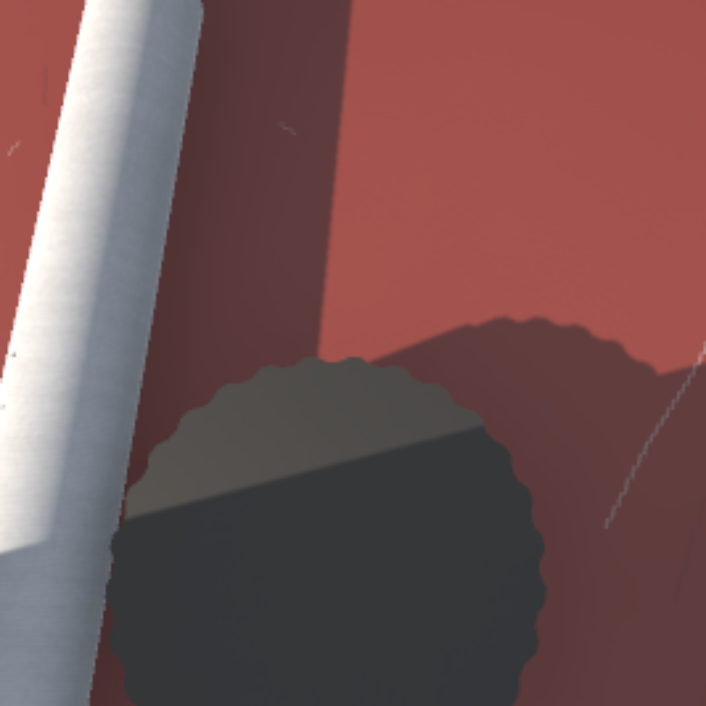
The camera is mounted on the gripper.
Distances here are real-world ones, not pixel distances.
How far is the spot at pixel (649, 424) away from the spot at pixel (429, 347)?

~2.8 centimeters

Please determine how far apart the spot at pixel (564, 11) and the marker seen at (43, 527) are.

~9.5 centimeters

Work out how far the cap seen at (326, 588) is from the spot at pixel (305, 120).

~6.3 centimeters

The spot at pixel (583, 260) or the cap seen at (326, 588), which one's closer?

the cap seen at (326, 588)

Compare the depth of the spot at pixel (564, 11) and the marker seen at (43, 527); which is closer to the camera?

the marker seen at (43, 527)

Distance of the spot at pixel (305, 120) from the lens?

~11.5 centimeters

